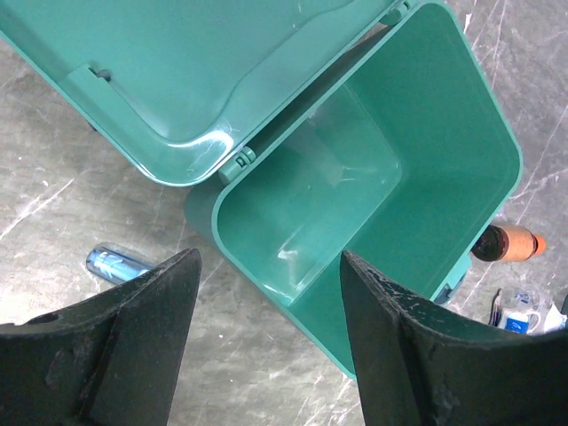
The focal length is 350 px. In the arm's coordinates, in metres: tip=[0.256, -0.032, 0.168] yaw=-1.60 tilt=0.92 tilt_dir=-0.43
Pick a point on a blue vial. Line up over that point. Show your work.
Blue vial: pixel (111, 262)
Where the gripper would land: (203, 229)
Error right in the picture ~ -0.070 m
Error up in the picture ~ -0.021 m
Picture right, in the arm's axes = (cos(yaw), sin(yaw)) = (cos(-1.60), sin(-1.60)) = (-0.029, -1.000)
Picture up, in the arm's axes = (-sin(yaw), cos(yaw)) = (1.000, -0.029)
Move = error right * picture right + error up * picture up = -0.070 * (-0.029, -1.000) + (-0.021) * (1.000, -0.029) = (-0.019, 0.071) m
Target = tip + move = (0.256, -0.032) + (-0.019, 0.071) = (0.237, 0.039) m
Length of the move = sqrt((-0.019)**2 + 0.071**2) = 0.073 m
Lined up before moving (within 0.02 m)? 0.073 >= 0.02, so no
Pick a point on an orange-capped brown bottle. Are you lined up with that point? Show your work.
Orange-capped brown bottle: pixel (500, 243)
Where the gripper would land: (203, 229)
Error right in the picture ~ 0.333 m
Error up in the picture ~ -0.026 m
Picture right, in the arm's axes = (cos(yaw), sin(yaw)) = (cos(-1.60), sin(-1.60)) = (-0.029, -1.000)
Picture up, in the arm's axes = (-sin(yaw), cos(yaw)) = (1.000, -0.029)
Move = error right * picture right + error up * picture up = 0.333 * (-0.029, -1.000) + (-0.026) * (1.000, -0.029) = (-0.036, -0.332) m
Target = tip + move = (0.256, -0.032) + (-0.036, -0.332) = (0.220, -0.364) m
Length of the move = sqrt((-0.036)**2 + (-0.332)**2) = 0.334 m
Lined up (within 0.02 m)? 0.334 >= 0.02, so no
